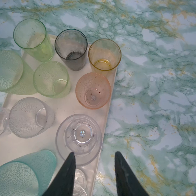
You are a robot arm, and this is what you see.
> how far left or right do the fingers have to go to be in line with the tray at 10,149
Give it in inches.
left: 8.1 inches
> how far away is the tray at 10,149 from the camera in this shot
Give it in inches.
approximately 10.7 inches
